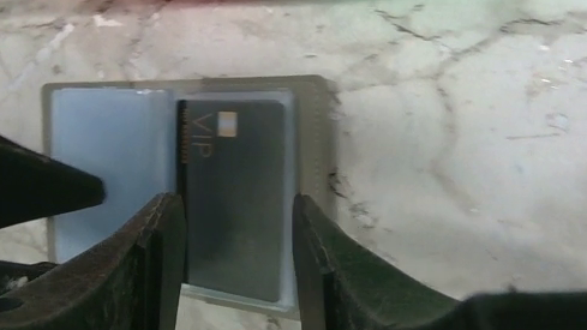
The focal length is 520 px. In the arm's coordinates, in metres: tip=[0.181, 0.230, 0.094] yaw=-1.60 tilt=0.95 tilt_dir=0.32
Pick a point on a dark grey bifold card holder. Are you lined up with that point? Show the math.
Dark grey bifold card holder: at (221, 142)
Going straight down, the gripper lands at: (324, 183)
Offset right in the image ≈ -0.043 m
Offset up in the image ≈ 0.018 m
Image right, in the arm's axes = (cos(yaw), sin(yaw)) = (cos(-1.60), sin(-1.60)) = (-0.029, -1.000)
Image up, in the arm's axes = (-sin(yaw), cos(yaw)) = (1.000, -0.029)
Move = offset right * image right + offset up * image up = -0.043 * (-0.029, -1.000) + 0.018 * (1.000, -0.029) = (0.019, 0.042) m
New position = tip + move = (0.181, 0.230) + (0.019, 0.042) = (0.200, 0.272) m
Distance to move = sqrt(0.019^2 + 0.042^2) = 0.046 m
Lined up (within 0.02 m)? 0.046 >= 0.02, so no
